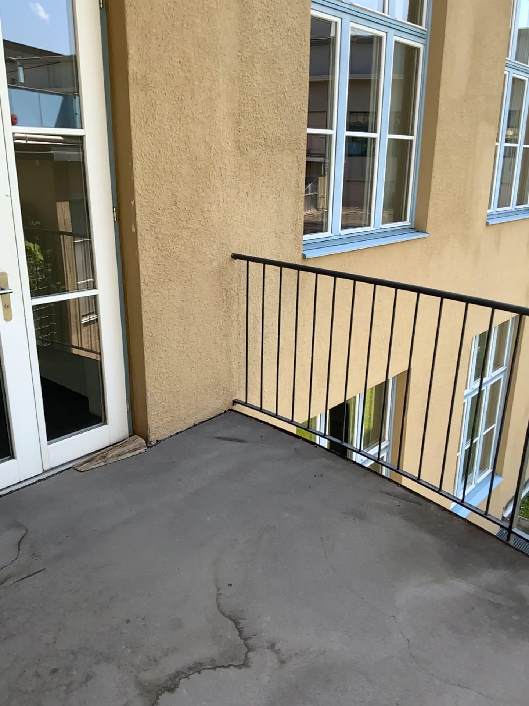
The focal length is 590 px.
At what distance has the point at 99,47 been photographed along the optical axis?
2814 millimetres

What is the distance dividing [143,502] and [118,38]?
222 centimetres

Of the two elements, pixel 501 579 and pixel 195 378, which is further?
pixel 195 378

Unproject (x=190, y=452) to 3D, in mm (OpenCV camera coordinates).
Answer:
(-412, 601, 3299)

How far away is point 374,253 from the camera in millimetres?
4945

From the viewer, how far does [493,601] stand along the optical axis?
86.7 inches

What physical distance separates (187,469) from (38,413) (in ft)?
2.66

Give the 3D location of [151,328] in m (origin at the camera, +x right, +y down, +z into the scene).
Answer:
(-0.61, -0.09, 3.22)

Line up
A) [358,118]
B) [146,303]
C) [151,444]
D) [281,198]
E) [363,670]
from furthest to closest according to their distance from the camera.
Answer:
[358,118] > [281,198] > [151,444] > [146,303] > [363,670]

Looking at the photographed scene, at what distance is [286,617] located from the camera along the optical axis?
2.12 metres

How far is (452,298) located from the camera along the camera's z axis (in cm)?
263

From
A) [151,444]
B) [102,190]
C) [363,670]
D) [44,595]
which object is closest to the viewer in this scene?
[363,670]

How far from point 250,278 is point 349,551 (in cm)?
186

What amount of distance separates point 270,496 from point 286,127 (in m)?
2.27

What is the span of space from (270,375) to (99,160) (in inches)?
72.4

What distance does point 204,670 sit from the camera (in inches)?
74.3

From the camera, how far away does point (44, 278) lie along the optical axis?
2.87 metres

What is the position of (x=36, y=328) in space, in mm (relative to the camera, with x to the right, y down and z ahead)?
(-1113, -83, 2871)

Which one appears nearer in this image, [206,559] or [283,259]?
[206,559]

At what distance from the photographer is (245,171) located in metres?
3.49

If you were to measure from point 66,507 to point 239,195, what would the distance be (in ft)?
6.48

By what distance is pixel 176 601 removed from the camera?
85.9 inches

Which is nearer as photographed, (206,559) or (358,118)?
(206,559)
